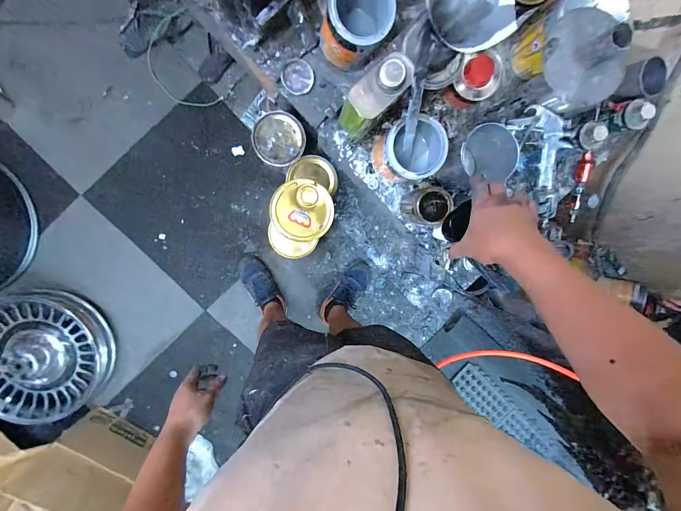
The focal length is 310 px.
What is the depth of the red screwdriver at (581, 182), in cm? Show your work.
Edges: (593, 152), (569, 222)
Actual span parallel to the image plane ≈ 16.6 cm
Span in pixels = sqrt((593 - 569)^2 + (222 - 152)^2) = 74 px
Depth = focal length * actual span / span in pixels = 310 * 16.6 / 74 = 69.5 cm
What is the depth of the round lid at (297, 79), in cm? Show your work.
Edges: (297, 58), (297, 95)
Actual span parallel to the image plane ≈ 7.6 cm
Span in pixels = 95 - 58 = 37 px
Depth = focal length * actual span / span in pixels = 310 * 7.6 / 37 = 63.7 cm
